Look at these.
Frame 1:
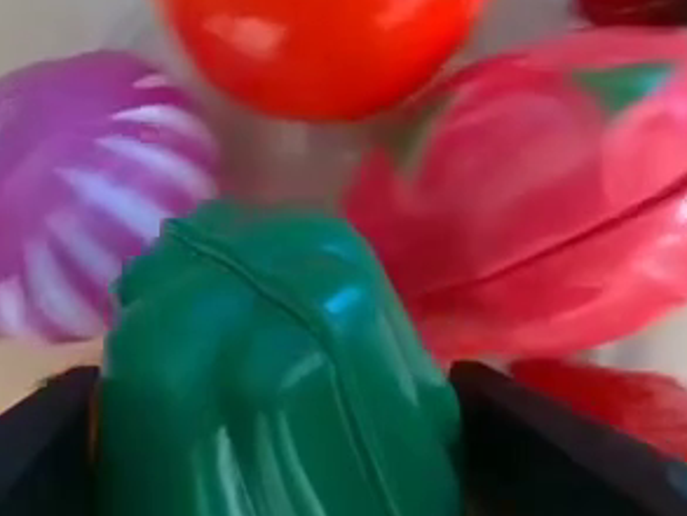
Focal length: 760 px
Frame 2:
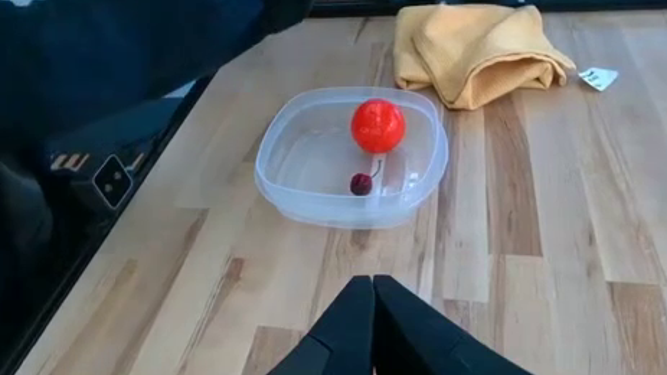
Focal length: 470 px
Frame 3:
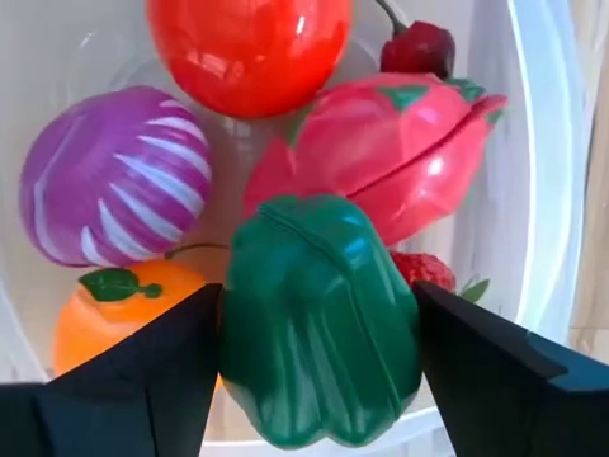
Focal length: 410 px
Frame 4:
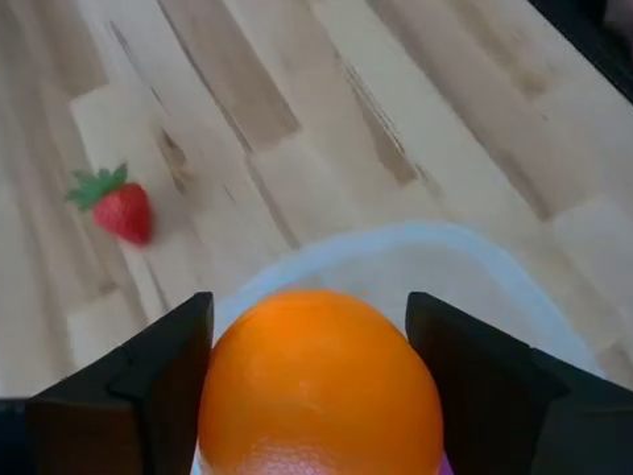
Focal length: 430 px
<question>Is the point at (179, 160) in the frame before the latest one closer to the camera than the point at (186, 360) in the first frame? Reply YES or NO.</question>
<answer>NO</answer>
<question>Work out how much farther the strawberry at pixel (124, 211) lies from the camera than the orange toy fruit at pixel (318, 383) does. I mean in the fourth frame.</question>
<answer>15.8cm</answer>
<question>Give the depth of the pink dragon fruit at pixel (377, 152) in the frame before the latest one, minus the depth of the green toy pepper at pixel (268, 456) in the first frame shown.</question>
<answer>2.7cm</answer>
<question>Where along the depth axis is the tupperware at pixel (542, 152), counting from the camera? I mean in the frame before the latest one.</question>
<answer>15.2cm</answer>
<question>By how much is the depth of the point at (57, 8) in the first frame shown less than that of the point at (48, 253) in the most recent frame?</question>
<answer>9.6cm</answer>
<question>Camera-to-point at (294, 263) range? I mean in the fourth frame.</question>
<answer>24.8cm</answer>
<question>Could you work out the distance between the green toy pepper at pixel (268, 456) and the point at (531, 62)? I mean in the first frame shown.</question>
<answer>6.7cm</answer>
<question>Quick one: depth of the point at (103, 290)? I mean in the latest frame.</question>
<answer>24.3cm</answer>
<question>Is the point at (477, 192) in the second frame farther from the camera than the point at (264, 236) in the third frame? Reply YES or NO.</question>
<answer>YES</answer>
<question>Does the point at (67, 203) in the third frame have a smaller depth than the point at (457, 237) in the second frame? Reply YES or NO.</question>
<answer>YES</answer>
